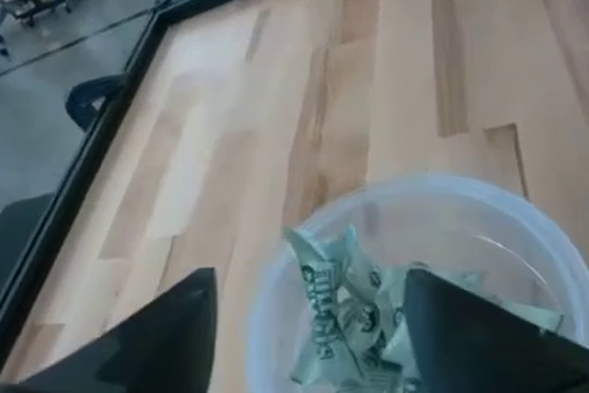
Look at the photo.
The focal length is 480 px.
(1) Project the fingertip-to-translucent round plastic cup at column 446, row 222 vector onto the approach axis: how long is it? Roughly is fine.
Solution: roughly 6 cm
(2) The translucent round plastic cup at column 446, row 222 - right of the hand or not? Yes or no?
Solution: yes
